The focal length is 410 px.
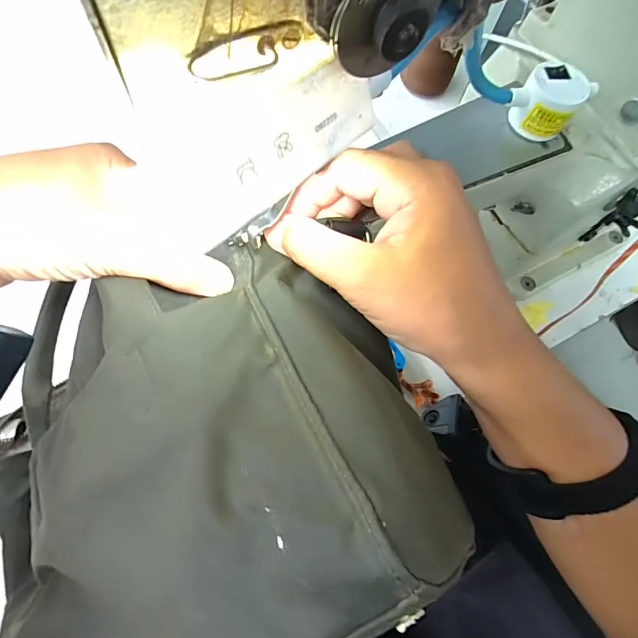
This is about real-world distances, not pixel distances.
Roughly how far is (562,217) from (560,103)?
0.093m

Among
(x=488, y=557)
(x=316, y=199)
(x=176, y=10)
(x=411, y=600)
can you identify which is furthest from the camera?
(x=488, y=557)

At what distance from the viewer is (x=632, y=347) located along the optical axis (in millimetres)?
600

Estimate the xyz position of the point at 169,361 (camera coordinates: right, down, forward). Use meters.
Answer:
(-0.065, 0.018, 0.179)

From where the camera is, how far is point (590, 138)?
277 mm

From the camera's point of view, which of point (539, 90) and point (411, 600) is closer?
point (411, 600)

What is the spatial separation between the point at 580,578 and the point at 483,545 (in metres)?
0.174

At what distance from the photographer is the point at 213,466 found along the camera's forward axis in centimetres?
15.4

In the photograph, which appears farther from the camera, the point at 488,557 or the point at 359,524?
the point at 488,557

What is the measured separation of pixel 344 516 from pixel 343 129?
0.123 meters

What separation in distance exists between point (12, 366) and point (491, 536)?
0.414 meters

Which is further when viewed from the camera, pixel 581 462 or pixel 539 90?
pixel 539 90

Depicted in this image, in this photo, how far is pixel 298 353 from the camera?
18.0 cm

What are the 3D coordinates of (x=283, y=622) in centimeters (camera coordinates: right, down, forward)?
(-1.2, 10.0, 13.5)

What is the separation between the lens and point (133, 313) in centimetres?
19.4

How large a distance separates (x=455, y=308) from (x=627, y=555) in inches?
6.26

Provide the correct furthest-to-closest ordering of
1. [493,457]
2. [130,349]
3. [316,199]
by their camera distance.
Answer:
[493,457] → [316,199] → [130,349]

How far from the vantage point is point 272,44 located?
4.21 inches

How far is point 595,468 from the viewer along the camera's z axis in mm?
197

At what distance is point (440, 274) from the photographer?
0.171 m

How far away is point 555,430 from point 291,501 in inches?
5.32

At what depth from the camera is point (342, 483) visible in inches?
5.63

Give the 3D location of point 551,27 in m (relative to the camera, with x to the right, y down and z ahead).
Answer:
(0.160, -0.201, 0.282)
